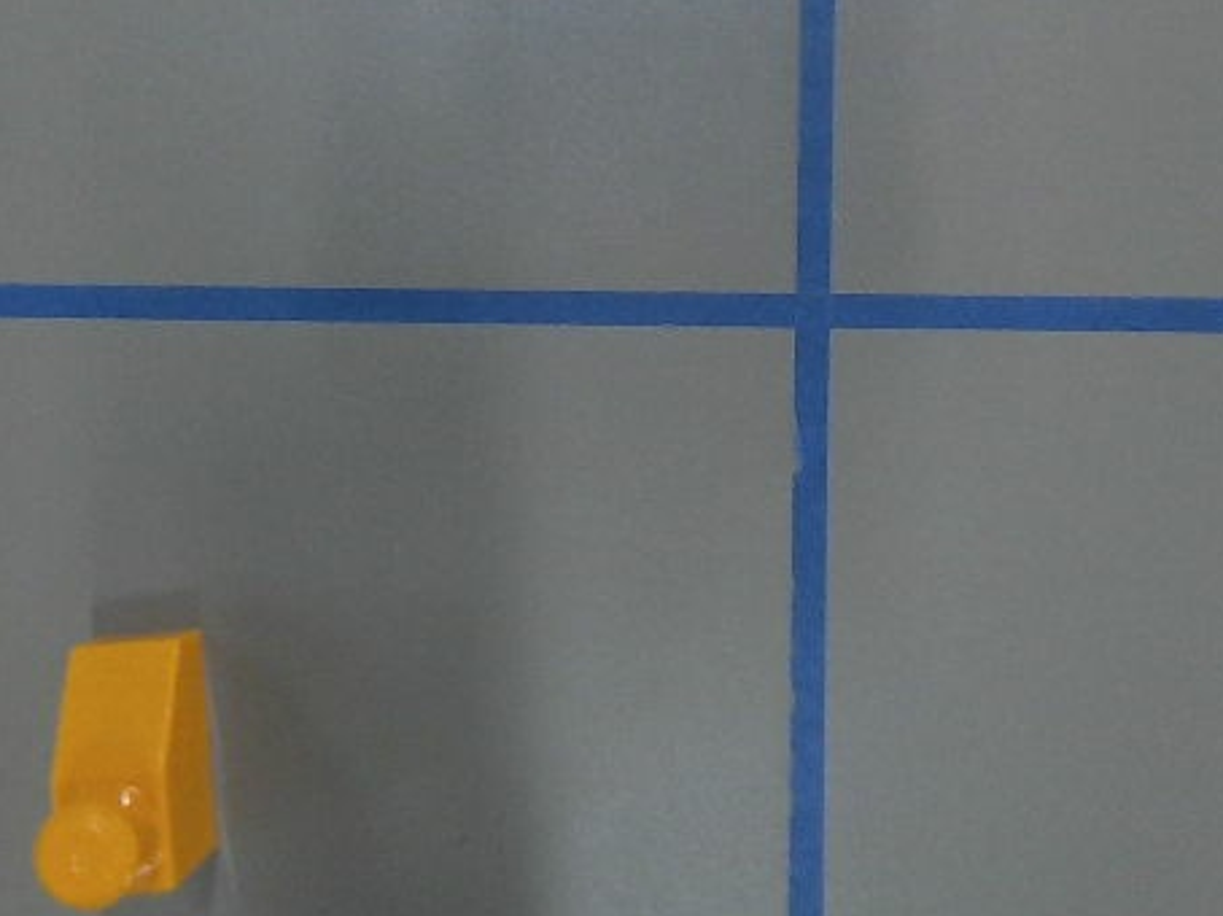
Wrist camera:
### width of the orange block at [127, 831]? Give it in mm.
43

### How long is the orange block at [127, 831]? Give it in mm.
67

